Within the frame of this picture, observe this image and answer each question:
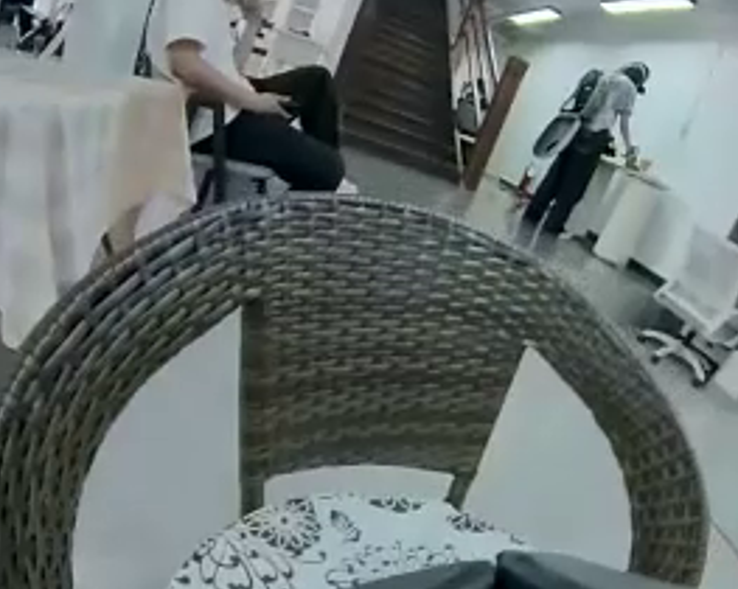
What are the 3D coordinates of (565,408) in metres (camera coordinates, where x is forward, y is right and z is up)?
(1.402, 0.715, -0.421)

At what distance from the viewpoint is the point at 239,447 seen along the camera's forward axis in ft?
1.169

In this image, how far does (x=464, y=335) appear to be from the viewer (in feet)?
1.296

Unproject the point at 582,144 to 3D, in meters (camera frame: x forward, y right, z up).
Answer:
(2.764, 1.496, 1.152)

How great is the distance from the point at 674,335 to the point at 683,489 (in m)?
2.631

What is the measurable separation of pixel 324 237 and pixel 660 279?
329.6 centimetres

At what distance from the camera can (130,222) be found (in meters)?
1.034

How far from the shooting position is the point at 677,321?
7.718 ft

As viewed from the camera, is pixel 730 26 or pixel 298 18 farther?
pixel 298 18

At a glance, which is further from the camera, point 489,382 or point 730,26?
point 730,26

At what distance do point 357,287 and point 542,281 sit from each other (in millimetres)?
179

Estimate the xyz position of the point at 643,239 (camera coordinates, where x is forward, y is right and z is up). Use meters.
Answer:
(2.978, 2.216, 0.512)

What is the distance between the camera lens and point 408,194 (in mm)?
2504

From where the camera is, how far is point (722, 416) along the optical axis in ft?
5.364

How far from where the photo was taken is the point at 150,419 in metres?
0.911

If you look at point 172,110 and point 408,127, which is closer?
point 172,110

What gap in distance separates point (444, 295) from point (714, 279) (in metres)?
2.319

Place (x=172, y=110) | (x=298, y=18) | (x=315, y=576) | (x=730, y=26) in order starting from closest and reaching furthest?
1. (x=315, y=576)
2. (x=172, y=110)
3. (x=730, y=26)
4. (x=298, y=18)

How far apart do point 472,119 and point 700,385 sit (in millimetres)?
3288

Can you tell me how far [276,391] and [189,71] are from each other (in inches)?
45.54

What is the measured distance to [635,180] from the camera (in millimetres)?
2790

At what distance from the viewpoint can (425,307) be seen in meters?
0.388

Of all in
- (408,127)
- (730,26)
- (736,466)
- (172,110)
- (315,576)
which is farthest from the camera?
(408,127)
